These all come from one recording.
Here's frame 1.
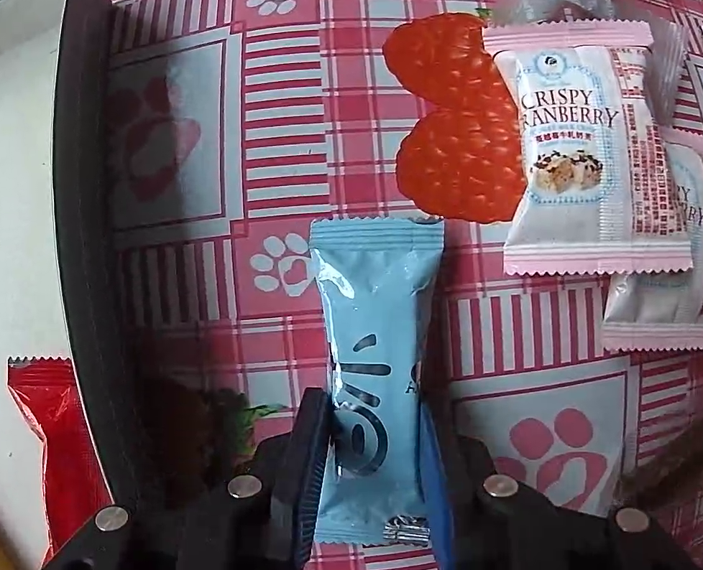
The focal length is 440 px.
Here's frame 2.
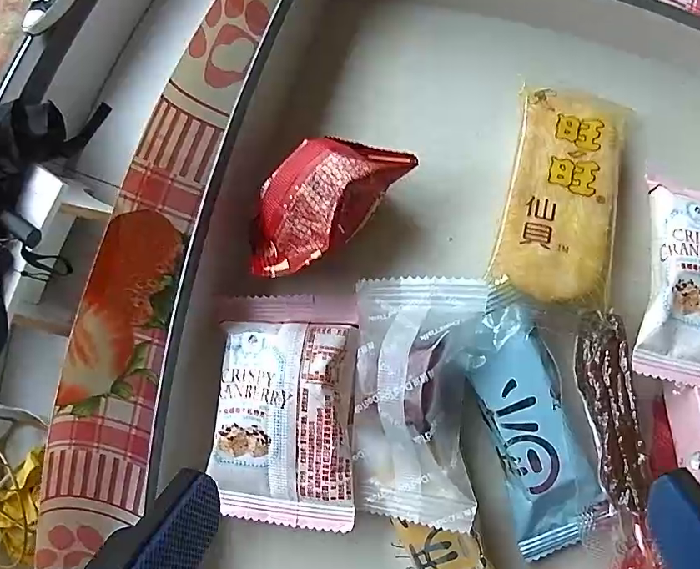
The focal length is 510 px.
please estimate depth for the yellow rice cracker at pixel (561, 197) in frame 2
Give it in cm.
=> Estimated at 15.4 cm.
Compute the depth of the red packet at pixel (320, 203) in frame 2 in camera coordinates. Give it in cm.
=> About 16.2 cm.
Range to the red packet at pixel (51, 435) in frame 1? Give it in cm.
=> Around 9.9 cm.
